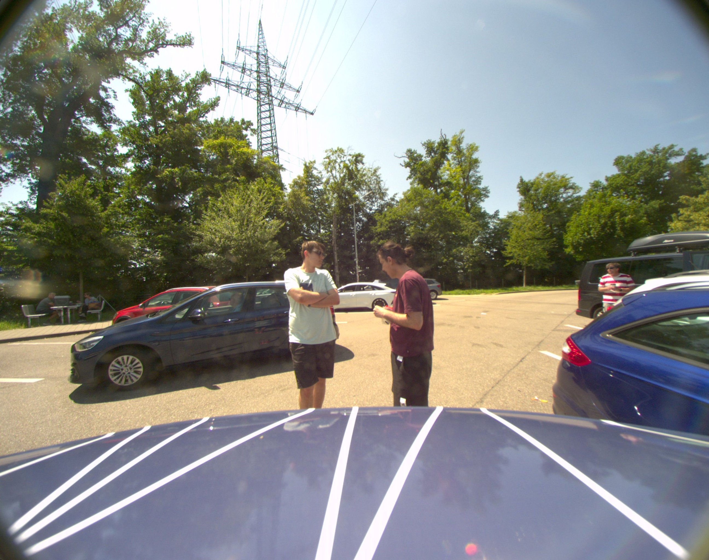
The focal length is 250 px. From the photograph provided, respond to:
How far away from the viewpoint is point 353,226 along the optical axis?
28850mm

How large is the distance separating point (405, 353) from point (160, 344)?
12.9ft

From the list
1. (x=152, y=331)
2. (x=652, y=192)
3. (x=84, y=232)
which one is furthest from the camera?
(x=652, y=192)

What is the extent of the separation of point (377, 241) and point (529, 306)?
1593 cm

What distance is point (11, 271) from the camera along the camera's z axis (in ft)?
53.3

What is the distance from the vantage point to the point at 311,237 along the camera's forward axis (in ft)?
81.1

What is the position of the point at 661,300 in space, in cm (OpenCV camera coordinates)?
(410, 24, 334)

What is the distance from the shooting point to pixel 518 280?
34.6 meters

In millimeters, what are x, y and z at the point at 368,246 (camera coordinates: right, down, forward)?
(1406, -4116, 28098)

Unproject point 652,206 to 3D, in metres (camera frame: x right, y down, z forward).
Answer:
(51.65, -13.26, 43.34)

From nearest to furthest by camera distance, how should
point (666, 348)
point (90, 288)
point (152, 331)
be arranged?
point (666, 348)
point (152, 331)
point (90, 288)

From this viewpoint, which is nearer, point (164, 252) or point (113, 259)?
point (113, 259)

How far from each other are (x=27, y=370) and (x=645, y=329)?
9.49 m

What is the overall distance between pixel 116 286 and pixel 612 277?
27.5 metres

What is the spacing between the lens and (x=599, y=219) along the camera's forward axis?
80.7 feet

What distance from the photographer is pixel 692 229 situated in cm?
1475

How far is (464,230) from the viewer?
27557 mm

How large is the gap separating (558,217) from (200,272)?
168ft

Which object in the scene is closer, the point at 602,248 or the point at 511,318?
the point at 511,318

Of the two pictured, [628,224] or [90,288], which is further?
[628,224]

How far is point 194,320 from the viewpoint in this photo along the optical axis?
403cm

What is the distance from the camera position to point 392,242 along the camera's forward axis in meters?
27.2

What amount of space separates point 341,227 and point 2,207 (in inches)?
1021
